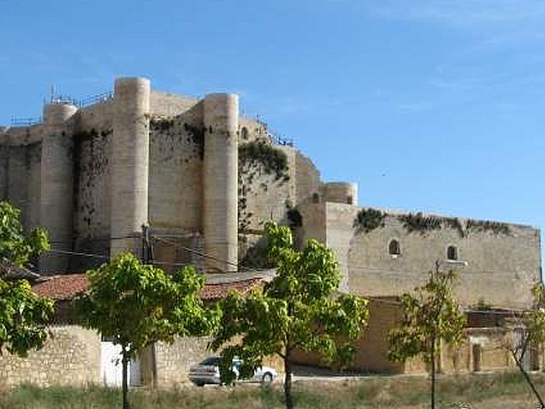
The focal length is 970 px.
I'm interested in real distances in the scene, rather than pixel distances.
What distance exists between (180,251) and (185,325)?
31340mm

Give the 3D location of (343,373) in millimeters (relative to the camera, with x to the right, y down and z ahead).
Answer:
(2913, 6927, 39769)

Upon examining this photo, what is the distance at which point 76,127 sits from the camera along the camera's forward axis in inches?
2341

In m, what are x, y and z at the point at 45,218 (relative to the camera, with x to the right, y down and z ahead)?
(-13.46, 0.84, 57.58)

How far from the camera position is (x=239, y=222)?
58111 millimetres

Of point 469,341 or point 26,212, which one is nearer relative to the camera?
point 469,341

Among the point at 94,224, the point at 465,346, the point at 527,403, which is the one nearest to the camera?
the point at 527,403

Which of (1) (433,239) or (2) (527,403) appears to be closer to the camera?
(2) (527,403)

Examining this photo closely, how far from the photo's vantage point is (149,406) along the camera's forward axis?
886 inches

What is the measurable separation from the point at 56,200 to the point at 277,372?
26249 mm

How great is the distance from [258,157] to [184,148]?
4.95 metres

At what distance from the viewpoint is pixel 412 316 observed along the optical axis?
2500 centimetres

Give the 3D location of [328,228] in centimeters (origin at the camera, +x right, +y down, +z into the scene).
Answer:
(335, 145, 5745)

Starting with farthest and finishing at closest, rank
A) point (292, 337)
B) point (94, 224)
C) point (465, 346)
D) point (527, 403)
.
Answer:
point (94, 224) → point (465, 346) → point (527, 403) → point (292, 337)

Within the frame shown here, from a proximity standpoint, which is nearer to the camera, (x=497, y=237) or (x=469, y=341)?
(x=469, y=341)

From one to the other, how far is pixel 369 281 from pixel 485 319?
7.86 metres

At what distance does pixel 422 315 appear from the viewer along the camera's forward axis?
2481 centimetres

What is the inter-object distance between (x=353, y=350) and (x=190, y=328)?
13.5 feet

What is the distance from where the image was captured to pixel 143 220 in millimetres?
53368

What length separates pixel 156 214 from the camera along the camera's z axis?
55.5 metres

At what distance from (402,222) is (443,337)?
123 ft

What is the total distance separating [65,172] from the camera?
5858cm

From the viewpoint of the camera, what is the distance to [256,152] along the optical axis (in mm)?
59181
